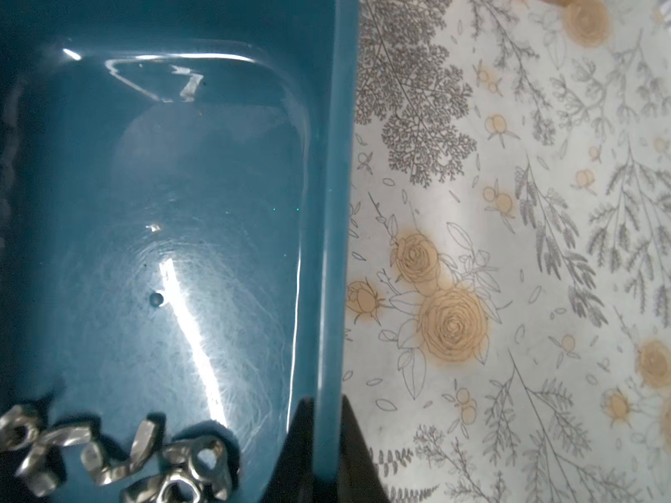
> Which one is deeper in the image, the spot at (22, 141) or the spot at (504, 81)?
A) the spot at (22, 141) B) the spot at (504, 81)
B
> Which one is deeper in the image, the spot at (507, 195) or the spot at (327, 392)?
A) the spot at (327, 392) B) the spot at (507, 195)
B
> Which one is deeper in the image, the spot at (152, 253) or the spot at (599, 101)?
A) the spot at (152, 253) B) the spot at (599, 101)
B
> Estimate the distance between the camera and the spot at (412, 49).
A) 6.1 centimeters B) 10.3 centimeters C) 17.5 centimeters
C
